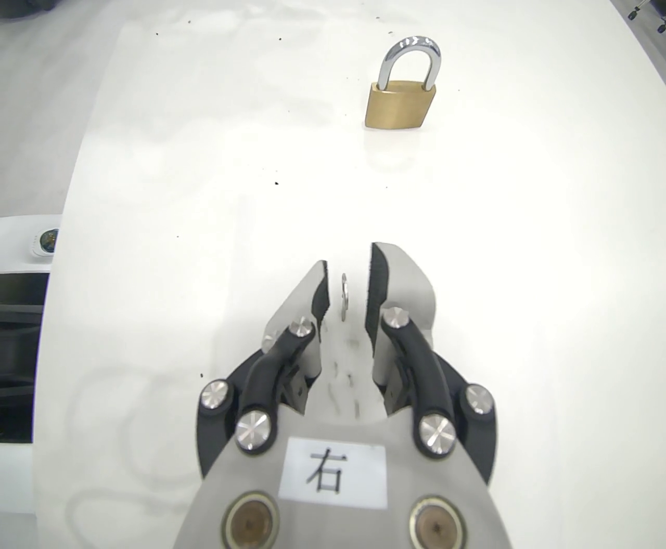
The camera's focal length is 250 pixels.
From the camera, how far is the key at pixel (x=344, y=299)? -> 15.0 centimetres
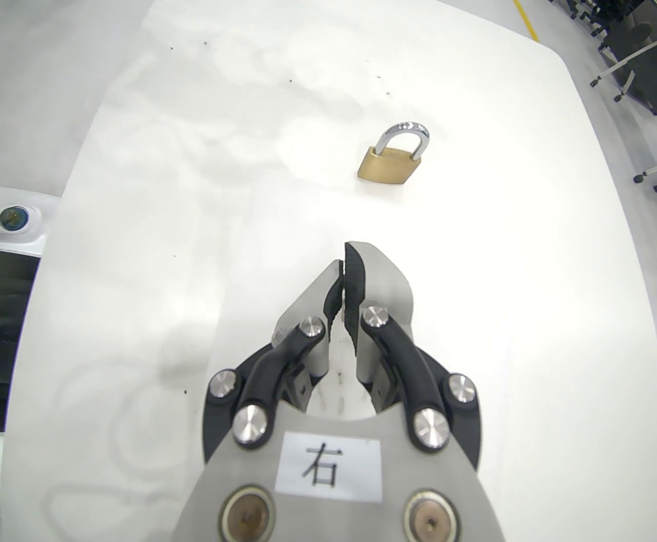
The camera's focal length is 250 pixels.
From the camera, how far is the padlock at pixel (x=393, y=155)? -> 19.0 centimetres
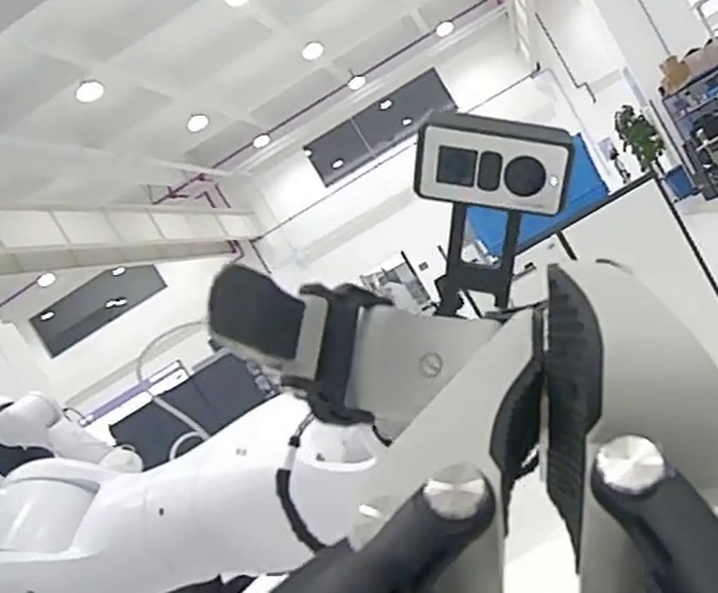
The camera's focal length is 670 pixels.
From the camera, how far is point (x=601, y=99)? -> 629.2 centimetres
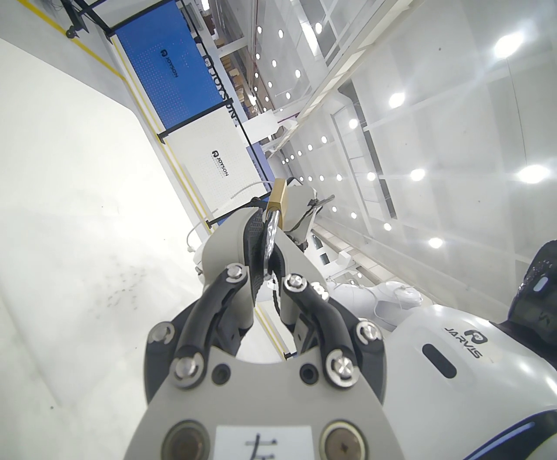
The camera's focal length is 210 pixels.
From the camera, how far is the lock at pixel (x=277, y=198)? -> 18.0 centimetres
